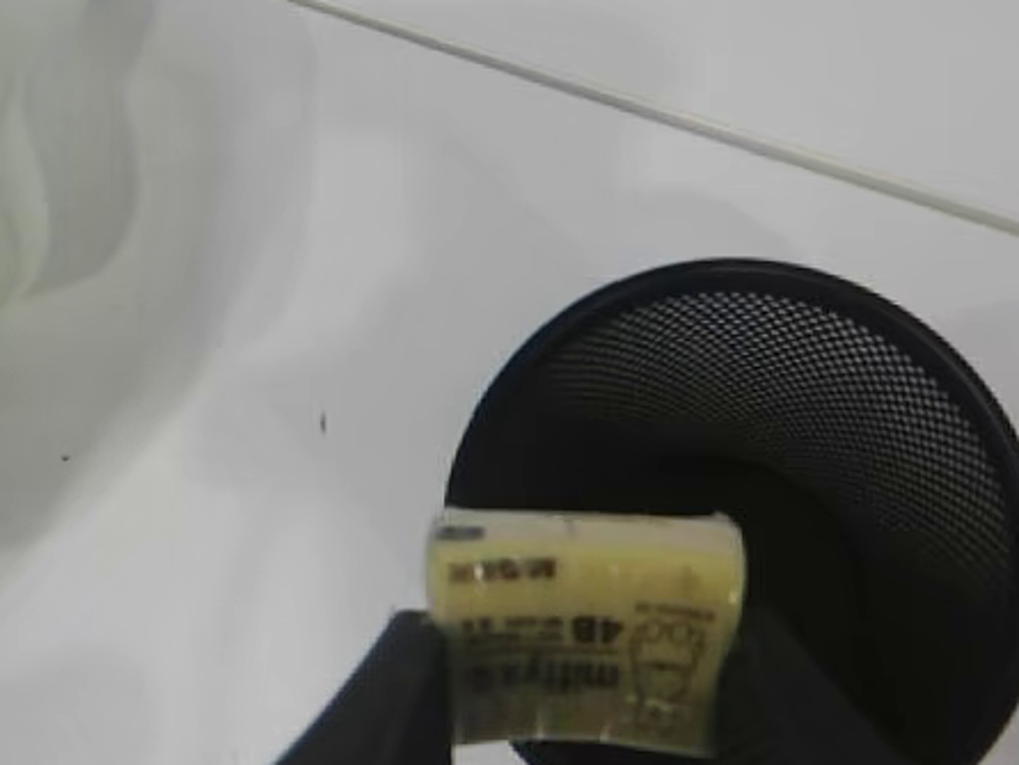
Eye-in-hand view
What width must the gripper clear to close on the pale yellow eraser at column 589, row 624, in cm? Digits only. 2.9
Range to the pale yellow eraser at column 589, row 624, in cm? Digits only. 11.3
